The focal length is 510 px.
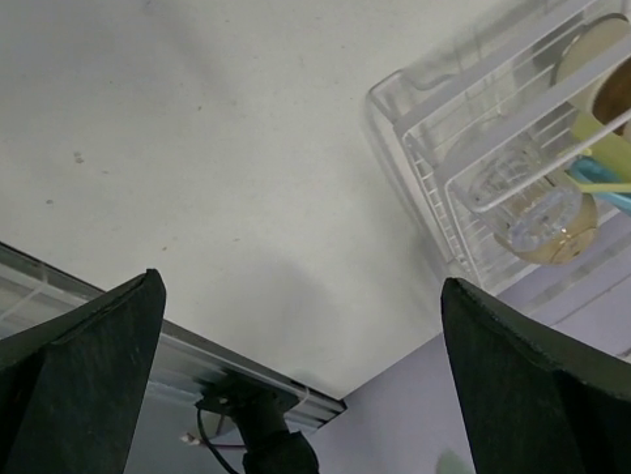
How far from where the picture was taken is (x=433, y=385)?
910mm

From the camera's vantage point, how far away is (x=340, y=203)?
491 mm

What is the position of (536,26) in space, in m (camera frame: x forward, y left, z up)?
(0.367, -0.162, 0.155)

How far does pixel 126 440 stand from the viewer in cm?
12.5

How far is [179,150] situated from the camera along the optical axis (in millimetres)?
360

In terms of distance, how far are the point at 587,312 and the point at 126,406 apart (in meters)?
0.91

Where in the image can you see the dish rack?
[426,201]

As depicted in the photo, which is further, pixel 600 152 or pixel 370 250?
pixel 370 250

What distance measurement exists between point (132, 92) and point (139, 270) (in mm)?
175

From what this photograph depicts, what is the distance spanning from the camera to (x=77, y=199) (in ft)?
1.16

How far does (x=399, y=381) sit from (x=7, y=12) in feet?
2.76

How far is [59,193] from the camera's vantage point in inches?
13.48

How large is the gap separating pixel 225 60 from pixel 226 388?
460 millimetres

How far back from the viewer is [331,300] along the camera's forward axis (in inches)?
24.73

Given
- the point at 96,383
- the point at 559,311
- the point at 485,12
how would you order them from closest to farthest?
the point at 96,383 < the point at 485,12 < the point at 559,311

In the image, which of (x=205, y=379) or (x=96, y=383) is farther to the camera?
(x=205, y=379)

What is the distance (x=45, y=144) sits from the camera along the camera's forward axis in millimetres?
311

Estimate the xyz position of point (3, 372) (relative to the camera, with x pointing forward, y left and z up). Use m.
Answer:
(0.079, 0.048, -0.021)
